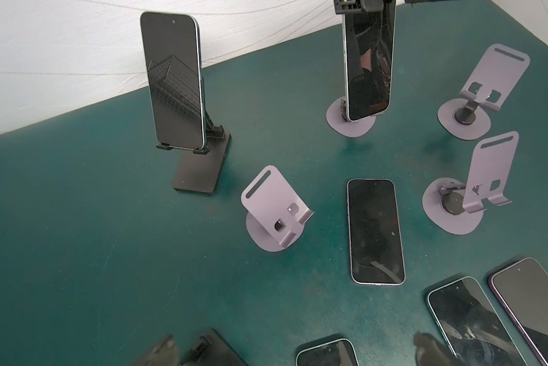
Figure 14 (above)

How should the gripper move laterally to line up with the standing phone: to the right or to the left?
right
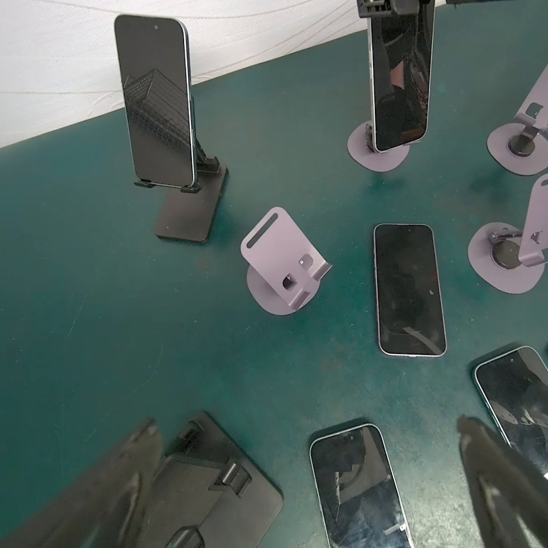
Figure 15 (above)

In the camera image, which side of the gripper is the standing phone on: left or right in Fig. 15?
right
